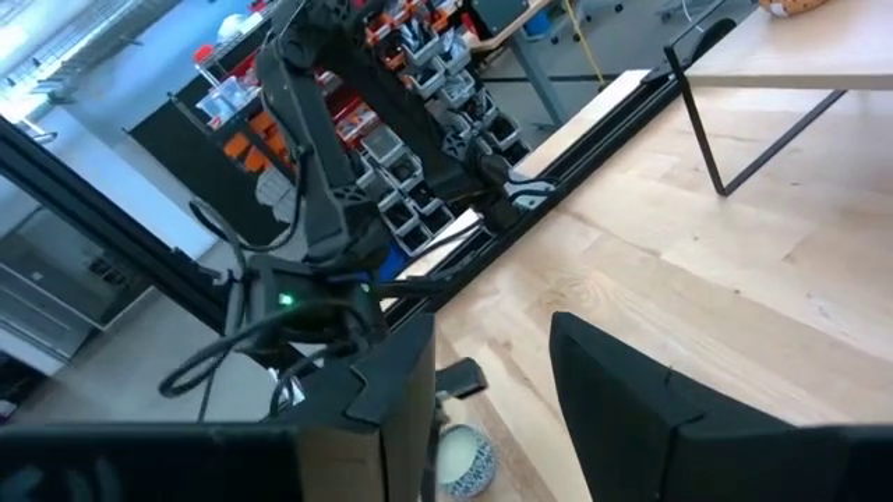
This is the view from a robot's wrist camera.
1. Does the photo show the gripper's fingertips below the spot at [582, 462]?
No.
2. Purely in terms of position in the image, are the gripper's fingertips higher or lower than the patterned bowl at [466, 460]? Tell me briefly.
The gripper's fingertips are higher in the image.
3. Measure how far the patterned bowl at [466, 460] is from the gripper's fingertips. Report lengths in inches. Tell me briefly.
About 13.1 inches from the patterned bowl at [466, 460].
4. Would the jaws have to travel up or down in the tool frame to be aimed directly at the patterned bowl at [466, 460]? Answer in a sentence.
It's down.
